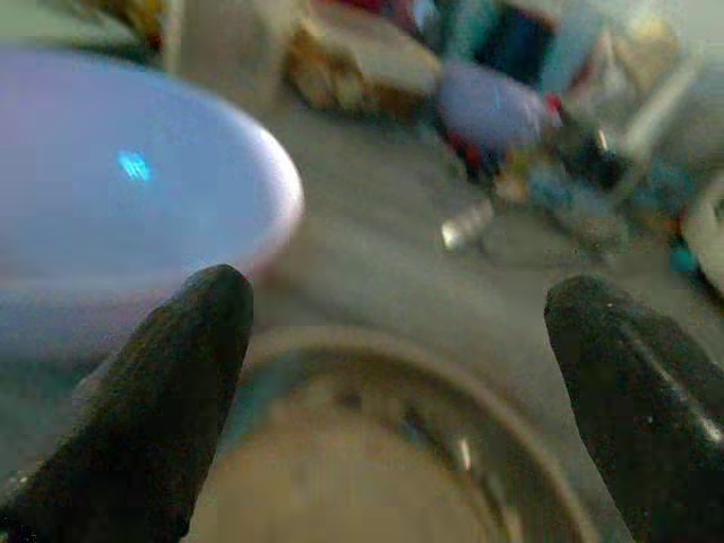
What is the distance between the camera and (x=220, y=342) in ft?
0.263

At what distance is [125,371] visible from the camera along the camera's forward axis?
6.3 centimetres

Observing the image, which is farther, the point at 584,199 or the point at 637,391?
the point at 584,199

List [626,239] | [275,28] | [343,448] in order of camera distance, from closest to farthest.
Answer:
[343,448]
[275,28]
[626,239]

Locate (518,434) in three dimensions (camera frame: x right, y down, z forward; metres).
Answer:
(0.059, 0.063, 0.172)

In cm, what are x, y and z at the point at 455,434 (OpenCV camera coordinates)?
(3.5, 6.4, 17.4)

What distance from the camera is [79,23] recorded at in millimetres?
326

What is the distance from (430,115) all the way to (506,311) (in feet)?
0.838

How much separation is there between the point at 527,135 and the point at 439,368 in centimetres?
31.7

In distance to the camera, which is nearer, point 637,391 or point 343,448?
point 637,391

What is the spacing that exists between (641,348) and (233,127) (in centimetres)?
18.2

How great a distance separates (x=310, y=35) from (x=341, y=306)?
0.246 meters

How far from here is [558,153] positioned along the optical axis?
50.0 centimetres

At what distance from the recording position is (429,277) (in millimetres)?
266

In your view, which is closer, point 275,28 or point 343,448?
point 343,448

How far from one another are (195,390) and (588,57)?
0.576 m

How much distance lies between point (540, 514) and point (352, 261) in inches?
5.69

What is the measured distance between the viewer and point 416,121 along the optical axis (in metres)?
0.443

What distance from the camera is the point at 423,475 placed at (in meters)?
0.162

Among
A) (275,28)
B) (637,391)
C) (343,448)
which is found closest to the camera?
(637,391)

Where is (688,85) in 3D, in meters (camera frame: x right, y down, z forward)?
(0.345, -0.192, 0.484)

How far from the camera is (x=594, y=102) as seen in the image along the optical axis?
50.5 centimetres

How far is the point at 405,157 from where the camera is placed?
39.9 centimetres
